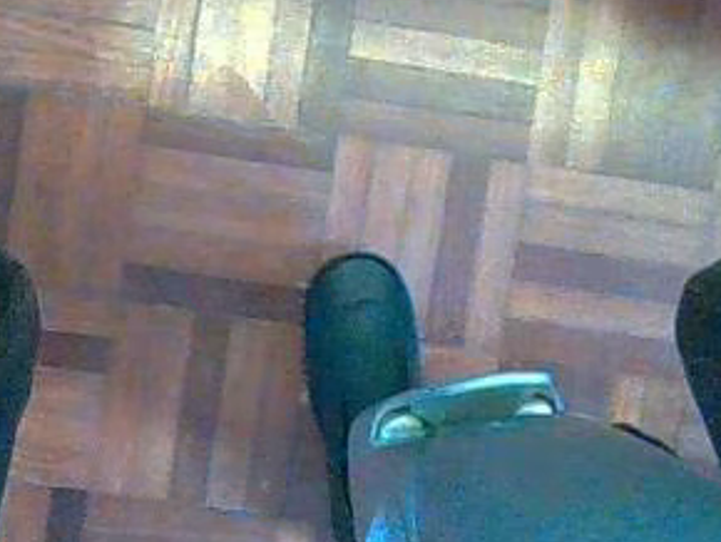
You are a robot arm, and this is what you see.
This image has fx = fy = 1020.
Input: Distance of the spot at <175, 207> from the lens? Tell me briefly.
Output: Depth: 63.3 centimetres.
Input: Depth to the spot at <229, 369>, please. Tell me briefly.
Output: Somewhere near 64.2 centimetres.
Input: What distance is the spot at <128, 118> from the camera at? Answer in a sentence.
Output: The spot at <128, 118> sits about 63.0 centimetres away.
